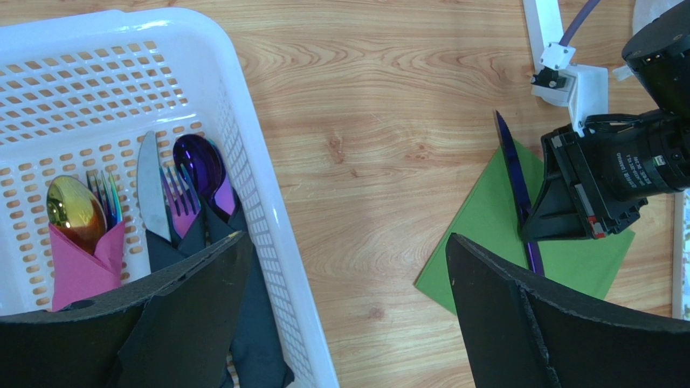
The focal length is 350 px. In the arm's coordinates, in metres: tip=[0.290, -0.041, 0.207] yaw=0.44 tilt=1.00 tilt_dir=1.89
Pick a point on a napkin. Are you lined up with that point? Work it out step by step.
Napkin: pixel (87, 274)
Going straight down, the gripper lands at: (314, 238)
Offset right in the image: about -0.185 m
Offset up in the image: about -0.030 m
Image right, in the arm's axes = (cos(yaw), sin(yaw)) = (cos(0.44), sin(0.44)) = (0.905, 0.426)
Image up, in the arm's axes = (-sin(yaw), cos(yaw)) = (-0.426, 0.905)
Move = offset right * image right + offset up * image up = -0.185 * (0.905, 0.426) + (-0.030) * (-0.426, 0.905) = (-0.155, -0.106) m
Goal = tip + move = (0.290, -0.041) + (-0.155, -0.106) = (0.135, -0.147) m
Distance to move = sqrt((-0.155)^2 + (-0.106)^2) = 0.188 m
Lined up (within 0.02 m)? 0.188 >= 0.02, so no
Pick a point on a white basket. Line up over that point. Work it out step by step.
White basket: pixel (114, 74)
Going straight down, the gripper lands at: (314, 238)
Offset right in the image: about -0.157 m
Offset up in the image: about 0.120 m
Image right, in the arm's axes = (cos(yaw), sin(yaw)) = (cos(0.44), sin(0.44)) = (0.905, 0.426)
Image up, in the arm's axes = (-sin(yaw), cos(yaw)) = (-0.426, 0.905)
Move = offset right * image right + offset up * image up = -0.157 * (0.905, 0.426) + 0.120 * (-0.426, 0.905) = (-0.193, 0.042) m
Goal = tip + move = (0.290, -0.041) + (-0.193, 0.042) = (0.097, 0.001) m
Distance to move = sqrt((-0.193)^2 + 0.042^2) = 0.198 m
Already lined up (within 0.02 m)? 0.198 >= 0.02, so no
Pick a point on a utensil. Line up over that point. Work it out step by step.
Utensil: pixel (75, 210)
Going straight down, the gripper lands at: (314, 238)
Offset right in the image: about -0.195 m
Offset up in the image: about 0.021 m
Image right, in the arm's axes = (cos(yaw), sin(yaw)) = (cos(0.44), sin(0.44)) = (0.905, 0.426)
Image up, in the arm's axes = (-sin(yaw), cos(yaw)) = (-0.426, 0.905)
Move = offset right * image right + offset up * image up = -0.195 * (0.905, 0.426) + 0.021 * (-0.426, 0.905) = (-0.185, -0.064) m
Goal = tip + move = (0.290, -0.041) + (-0.185, -0.064) = (0.105, -0.105) m
Distance to move = sqrt((-0.185)^2 + (-0.064)^2) = 0.196 m
Already lined up (within 0.02 m)? 0.196 >= 0.02, so no
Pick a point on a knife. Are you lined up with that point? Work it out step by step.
Knife: pixel (149, 186)
Going straight down, the gripper lands at: (314, 238)
Offset right in the image: about -0.149 m
Offset up in the image: about 0.045 m
Image right, in the arm's axes = (cos(yaw), sin(yaw)) = (cos(0.44), sin(0.44)) = (0.905, 0.426)
Image up, in the arm's axes = (-sin(yaw), cos(yaw)) = (-0.426, 0.905)
Move = offset right * image right + offset up * image up = -0.149 * (0.905, 0.426) + 0.045 * (-0.426, 0.905) = (-0.154, -0.023) m
Goal = tip + move = (0.290, -0.041) + (-0.154, -0.023) = (0.136, -0.064) m
Distance to move = sqrt((-0.154)^2 + (-0.023)^2) = 0.156 m
Lined up (within 0.02 m)? 0.156 >= 0.02, so no
